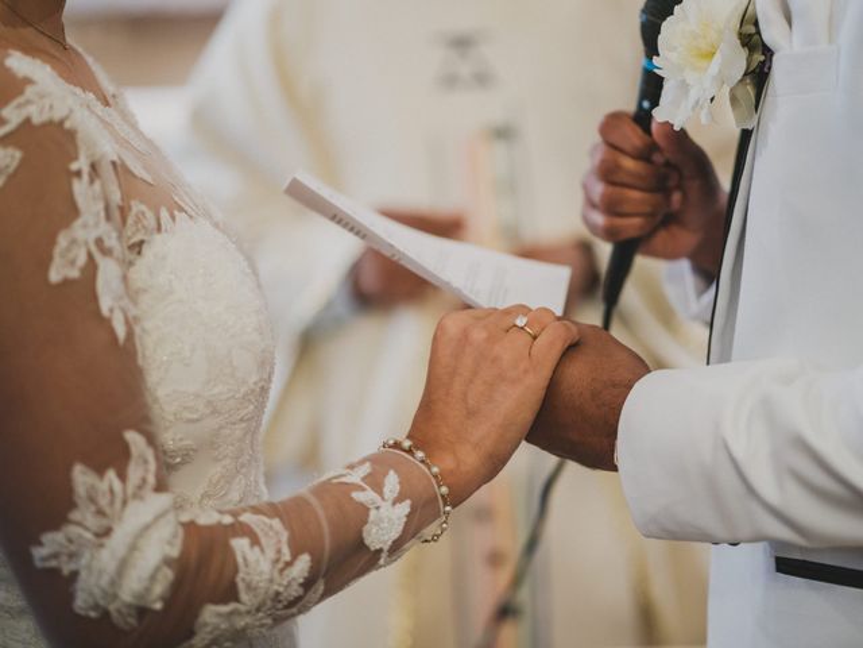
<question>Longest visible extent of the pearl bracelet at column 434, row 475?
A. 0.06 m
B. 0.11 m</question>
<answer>A</answer>
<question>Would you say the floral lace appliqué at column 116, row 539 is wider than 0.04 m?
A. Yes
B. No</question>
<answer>A</answer>
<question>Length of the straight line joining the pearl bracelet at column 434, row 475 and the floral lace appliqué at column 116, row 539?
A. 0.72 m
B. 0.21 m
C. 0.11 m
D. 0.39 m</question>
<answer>B</answer>
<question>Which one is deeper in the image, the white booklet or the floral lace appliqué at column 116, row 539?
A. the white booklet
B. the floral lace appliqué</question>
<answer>A</answer>
